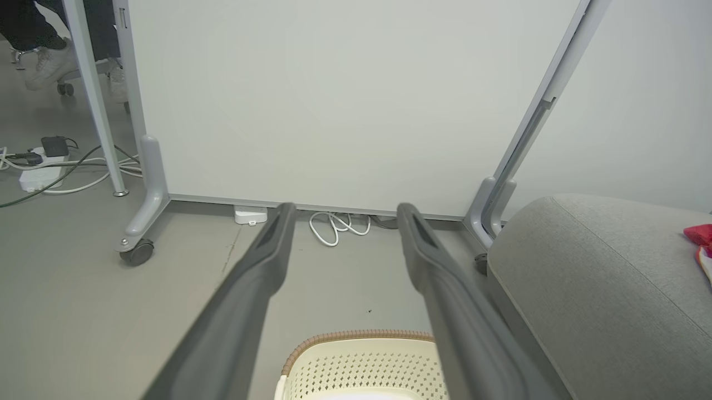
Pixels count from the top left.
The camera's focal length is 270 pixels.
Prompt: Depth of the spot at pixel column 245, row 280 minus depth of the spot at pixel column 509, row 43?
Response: approximately -22.1 inches

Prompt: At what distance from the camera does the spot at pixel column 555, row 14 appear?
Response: approximately 24.1 inches

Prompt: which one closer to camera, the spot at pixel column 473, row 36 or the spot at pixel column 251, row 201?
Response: the spot at pixel column 473, row 36

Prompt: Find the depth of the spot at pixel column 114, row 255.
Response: approximately 24.9 inches

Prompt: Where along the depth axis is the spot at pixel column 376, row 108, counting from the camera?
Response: approximately 26.9 inches

